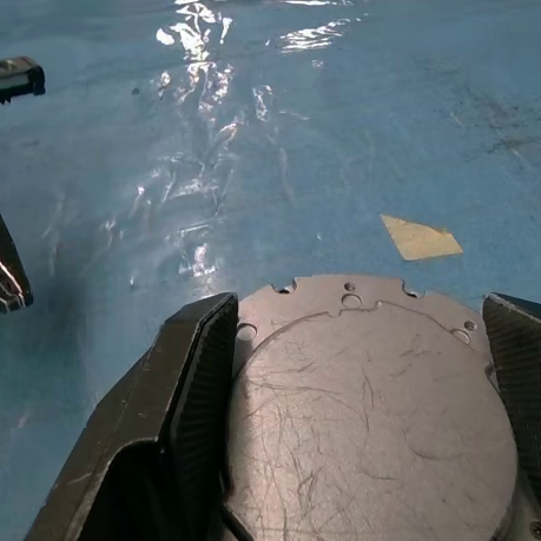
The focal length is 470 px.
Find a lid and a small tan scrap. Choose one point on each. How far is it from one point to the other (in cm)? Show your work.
Lid: at (371, 429), depth: about 8.2 cm
Small tan scrap: at (422, 237), depth: about 19.4 cm
Difference across the image: about 5.4 cm
Depth difference = 19.4 - 8.2 = 11.2 cm
Straight-line distance = sqrt(difference across the image^2 + depth difference^2) = sqrt(5.4^2 + 11.2^2) = 12.4 cm
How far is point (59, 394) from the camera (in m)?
0.153
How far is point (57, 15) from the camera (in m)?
0.425
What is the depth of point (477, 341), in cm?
10.2
